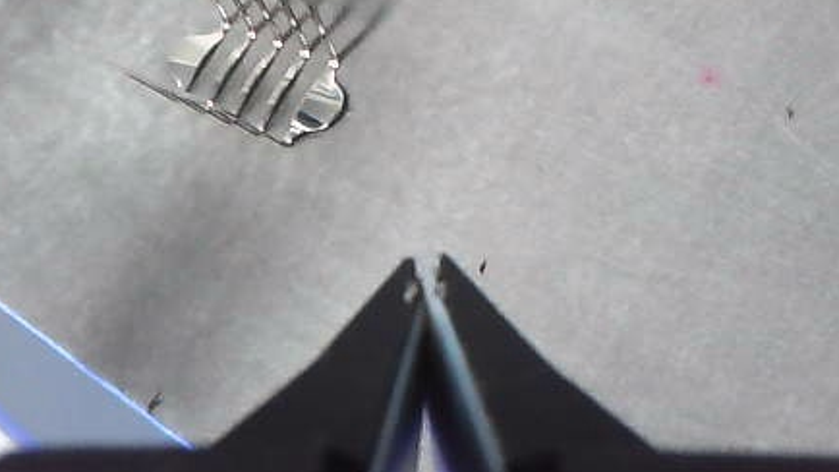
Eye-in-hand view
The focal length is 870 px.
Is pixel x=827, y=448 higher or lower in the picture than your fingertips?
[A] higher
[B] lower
[B]
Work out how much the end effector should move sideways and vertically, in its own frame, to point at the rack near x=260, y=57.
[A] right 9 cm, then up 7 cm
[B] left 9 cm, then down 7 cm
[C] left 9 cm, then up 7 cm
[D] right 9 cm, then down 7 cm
[B]
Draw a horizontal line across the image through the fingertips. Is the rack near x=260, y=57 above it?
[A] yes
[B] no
[A]
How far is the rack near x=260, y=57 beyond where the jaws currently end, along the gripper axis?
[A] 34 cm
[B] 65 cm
[A]
